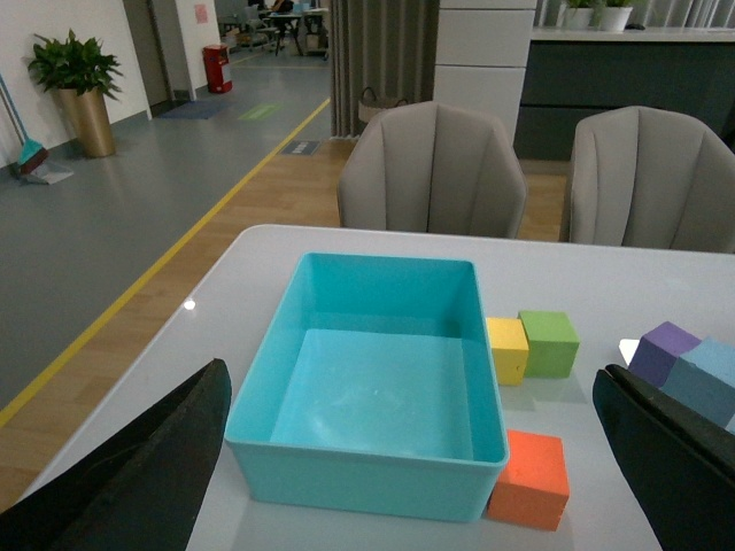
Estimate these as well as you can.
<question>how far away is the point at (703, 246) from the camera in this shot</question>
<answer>~100.9 cm</answer>
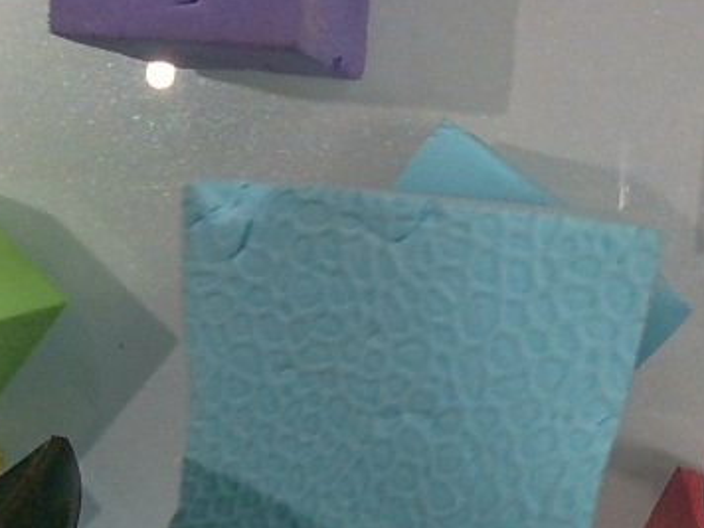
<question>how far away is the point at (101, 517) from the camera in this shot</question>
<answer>~25.4 cm</answer>
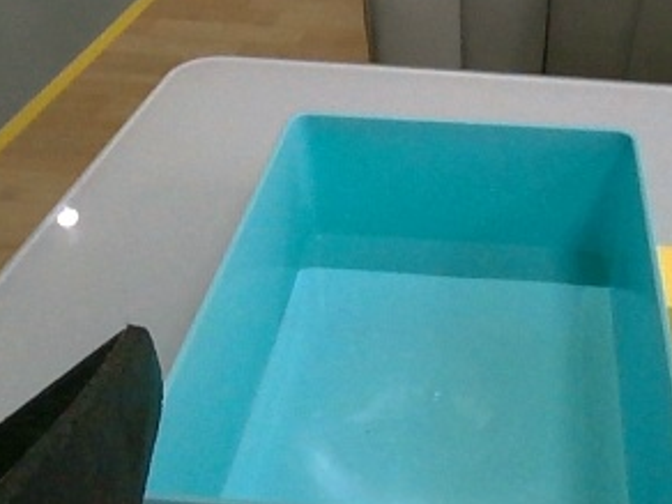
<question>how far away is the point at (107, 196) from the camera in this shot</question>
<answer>~77.2 cm</answer>
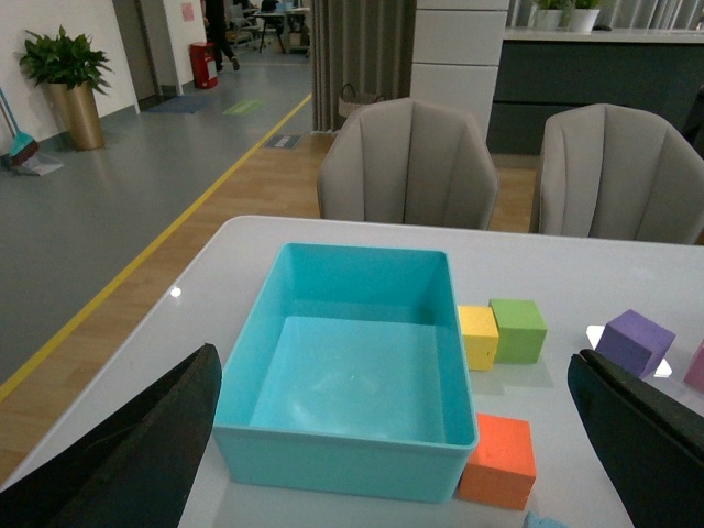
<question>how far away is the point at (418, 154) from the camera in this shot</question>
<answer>~102.2 cm</answer>
